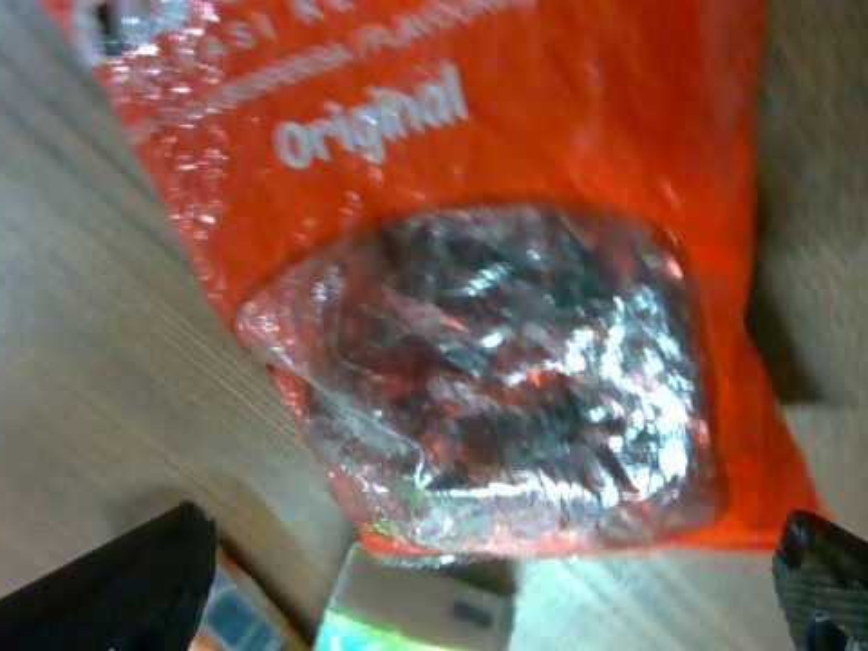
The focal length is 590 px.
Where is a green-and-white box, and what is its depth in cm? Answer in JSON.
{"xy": [409, 612], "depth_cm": 16.8}
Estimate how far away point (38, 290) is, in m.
0.158
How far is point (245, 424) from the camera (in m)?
0.167
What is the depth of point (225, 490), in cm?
18.3
